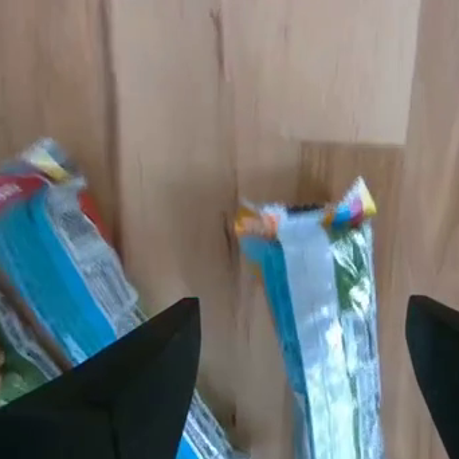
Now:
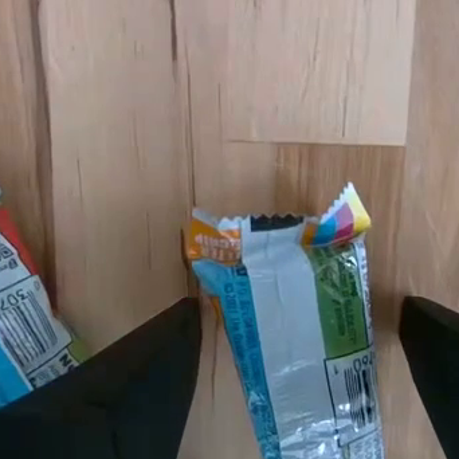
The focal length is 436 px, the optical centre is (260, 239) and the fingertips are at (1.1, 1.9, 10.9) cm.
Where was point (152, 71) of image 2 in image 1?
[201, 83]
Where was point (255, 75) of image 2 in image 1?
[286, 92]
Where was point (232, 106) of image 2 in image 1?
[267, 113]
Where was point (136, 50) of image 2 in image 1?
[189, 67]
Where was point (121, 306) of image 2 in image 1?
[175, 271]
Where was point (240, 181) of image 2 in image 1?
[273, 172]
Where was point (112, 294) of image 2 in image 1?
[168, 261]
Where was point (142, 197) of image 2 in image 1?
[194, 185]
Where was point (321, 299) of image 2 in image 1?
[337, 268]
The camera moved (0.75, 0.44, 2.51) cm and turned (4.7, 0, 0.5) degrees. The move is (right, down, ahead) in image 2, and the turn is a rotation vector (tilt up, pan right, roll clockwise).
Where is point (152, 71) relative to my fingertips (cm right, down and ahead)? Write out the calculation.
Same point in image 1: (201, 83)
Lens distortion: small
Corrected for the turn = (201, 83) rotated by (-4.7, 0, -0.5) degrees = (201, 123)
Parallax in y = 123 − 71 = 52 px
Pixels from centre = 123 − 239 = -116 px
Depth = (focal length × move down − pixels from centre × move ahead) / parallax = (436 × 0.44 − (-116) × 2.51) / 52 = (191.84 − (-291.16)) / 52 = 483 / 52 = 9.3 cm
Right of the camera = (x − centre x) × depth / focal length = (152 − 260) × 9.3 / 436 = -2.3 cm
Down from the camera = (y − centre y) × depth / focal length = (71 − 239) × 9.3 / 436 = -3.6 cm
Offset = (right, down, depth) − fingertips = (-2.3, -3.6, 9.3) − (1.1, 1.9, 10.9) = (-3.4, -5.5, -1.6) cm
Would the fingertips close on that exact spot? no
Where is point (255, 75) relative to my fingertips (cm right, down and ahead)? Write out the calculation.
Same point in image 1: (286, 92)
Lens distortion: small
Corrected for the turn = (286, 92) rotated by (-4.7, 0, -0.5) degrees = (284, 131)
Parallax in y = 131 − 75 = 56 px
Pixels from centre = 131 − 239 = -108 px
Depth = (focal length × move down − pixels from centre × move ahead) / parallax = (436 × 0.44 − (-108) × 2.51) / 56 = (191.84 − (-271.08)) / 56 = 462.92 / 56 = 8.3 cm
Right of the camera = (x − centre x) × depth / focal length = (255 − 260) × 8.3 / 436 = -0.1 cm
Down from the camera = (y − centre y) × depth / focal length = (75 − 239) × 8.3 / 436 = -3.1 cm
Offset = (right, down, depth) − fingertips = (-0.1, -3.1, 8.3) − (1.1, 1.9, 10.9) = (-1.2, -5.0, -2.6) cm
Would the fingertips close on that exact spot? no
